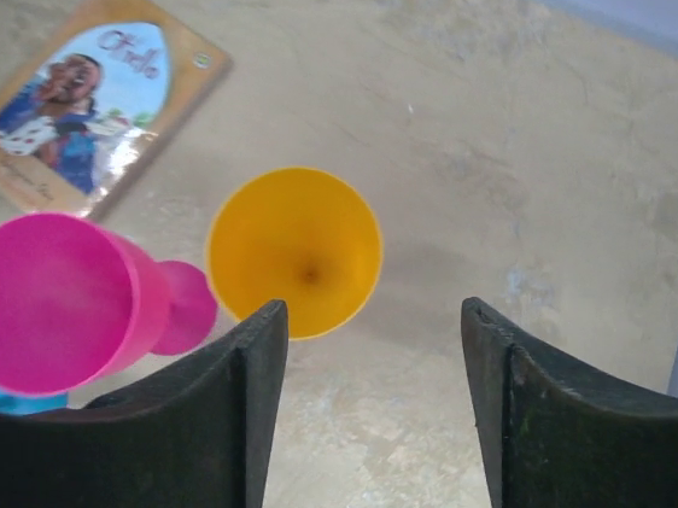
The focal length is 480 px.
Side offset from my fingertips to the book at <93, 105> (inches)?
9.0 inches left, more or less.

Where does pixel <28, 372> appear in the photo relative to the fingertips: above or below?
Pixel <28, 372> appears below the fingertips in the photo.

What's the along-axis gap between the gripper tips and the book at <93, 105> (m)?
Still 0.255 metres.

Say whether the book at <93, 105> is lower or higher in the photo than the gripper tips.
The book at <93, 105> is higher in the photo.

